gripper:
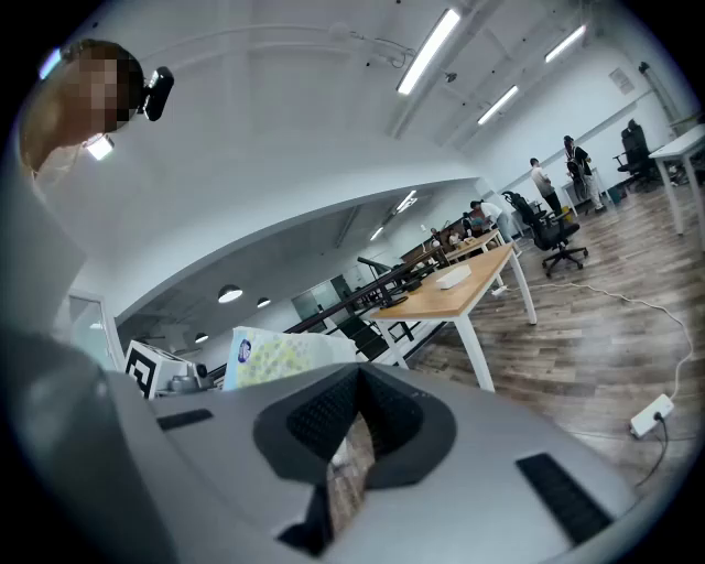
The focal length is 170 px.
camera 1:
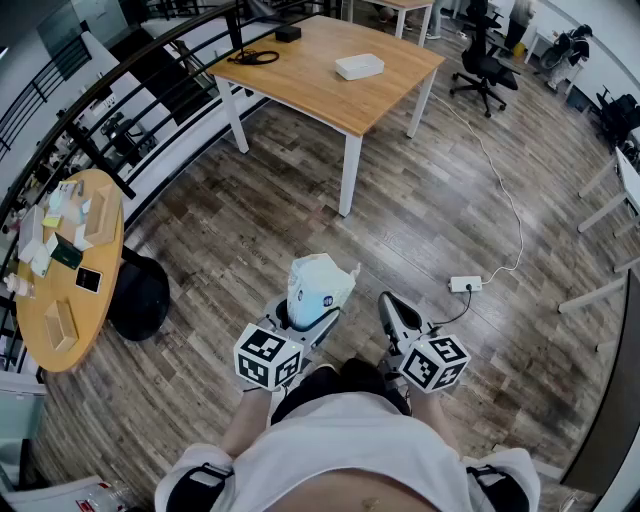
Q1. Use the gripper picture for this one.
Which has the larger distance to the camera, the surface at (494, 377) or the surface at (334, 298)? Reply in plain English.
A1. Looks like the surface at (334, 298).

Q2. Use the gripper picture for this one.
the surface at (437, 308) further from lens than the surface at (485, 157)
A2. no

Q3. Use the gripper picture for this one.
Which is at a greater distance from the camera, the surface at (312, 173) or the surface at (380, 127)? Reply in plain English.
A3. The surface at (380, 127) lies farther out.

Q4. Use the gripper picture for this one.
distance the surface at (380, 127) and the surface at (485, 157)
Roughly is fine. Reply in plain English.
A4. approx 11 feet

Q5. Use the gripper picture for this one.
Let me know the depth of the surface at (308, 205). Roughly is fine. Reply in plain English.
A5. 6 feet or so.

